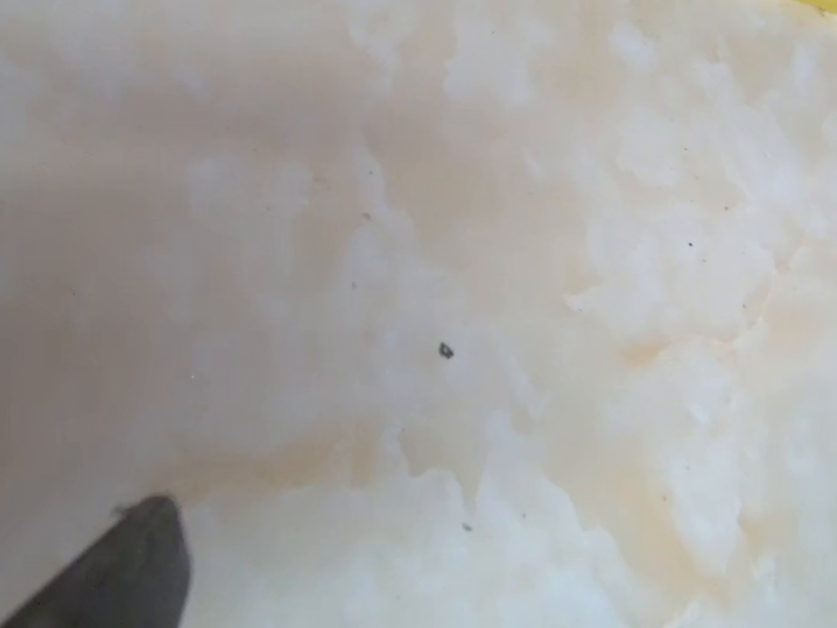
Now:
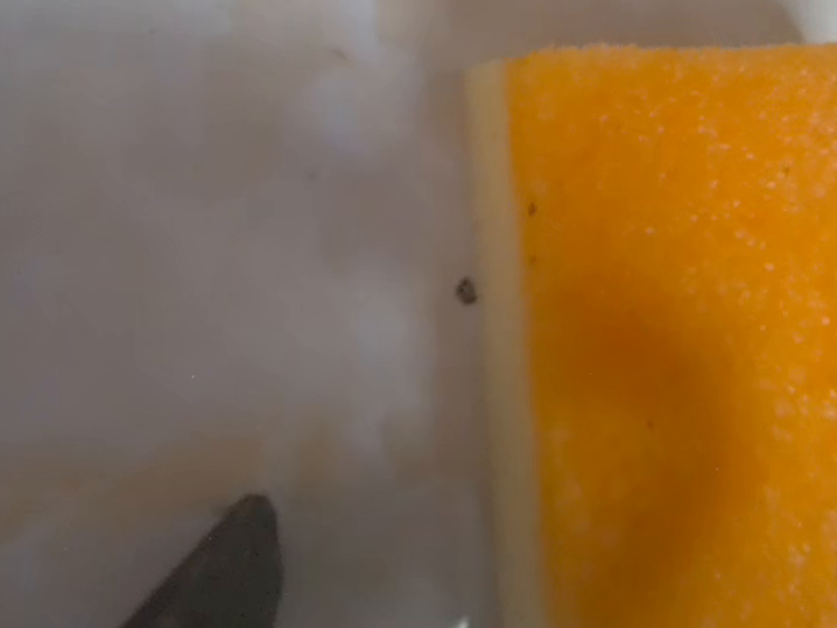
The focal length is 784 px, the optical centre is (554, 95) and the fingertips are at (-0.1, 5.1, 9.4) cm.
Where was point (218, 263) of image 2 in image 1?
[305, 338]
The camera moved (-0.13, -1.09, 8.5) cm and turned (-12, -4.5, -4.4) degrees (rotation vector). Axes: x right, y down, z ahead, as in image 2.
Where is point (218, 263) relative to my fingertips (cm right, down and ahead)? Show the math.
In image 1: (305, 338)
Lens distortion: small
Without the rotation = (305, 338) rotated by (12, 4.5, 4.4) degrees = (369, 147)
Parallax in x = 369 - 218 = 151 px
Pixels from centre = 369 - 554 = -185 px
Depth = (focal length * move right - pixels from centre * move ahead) / parallax = (784 * (-0.13) - (-185) * 8.5) / 151 = (-101.92 - (-1572.5)) / 151 = 1470.58 / 151 = 9.7 cm
Right of the camera = (x - centre x) * depth / focal length = (218 - 554) * 9.7 / 784 = -4.2 cm
Down from the camera = (y - centre y) * depth / focal length = (263 - 95) * 9.7 / 784 = 2.1 cm
From the fingertips = (right, down, depth) - fingertips = (-4.2, 2.1, 9.7) - (-0.1, 5.1, 9.4) = (-4.1, -3.0, 0.3) cm
Between the fingers? no
